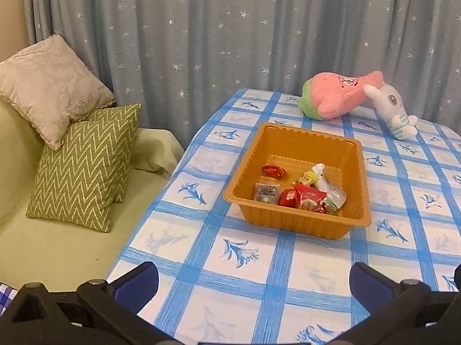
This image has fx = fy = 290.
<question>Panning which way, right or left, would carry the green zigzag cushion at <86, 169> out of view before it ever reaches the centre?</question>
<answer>right</answer>
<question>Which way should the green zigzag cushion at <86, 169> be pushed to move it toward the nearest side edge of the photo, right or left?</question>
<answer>left</answer>
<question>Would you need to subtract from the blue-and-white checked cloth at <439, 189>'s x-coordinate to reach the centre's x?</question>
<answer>yes</answer>
